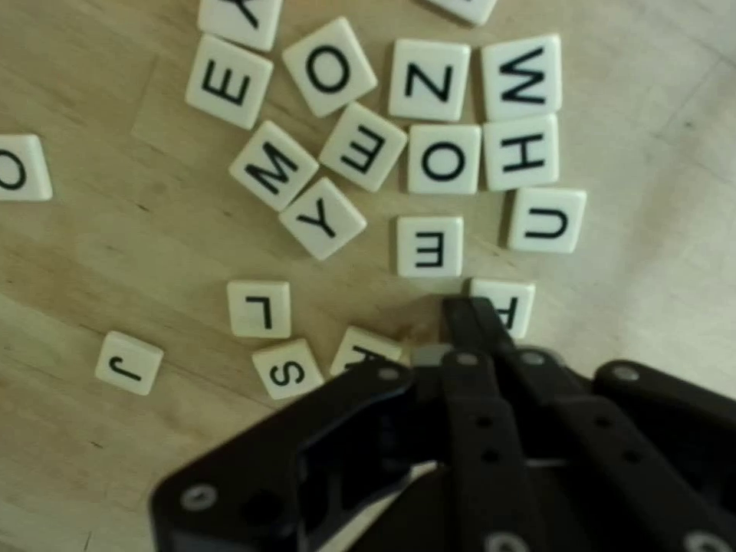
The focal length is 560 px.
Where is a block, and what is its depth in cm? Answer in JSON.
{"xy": [325, 60], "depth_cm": 14.2}
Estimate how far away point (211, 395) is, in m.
0.194
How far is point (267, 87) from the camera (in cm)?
14.8
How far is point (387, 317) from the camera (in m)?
0.177
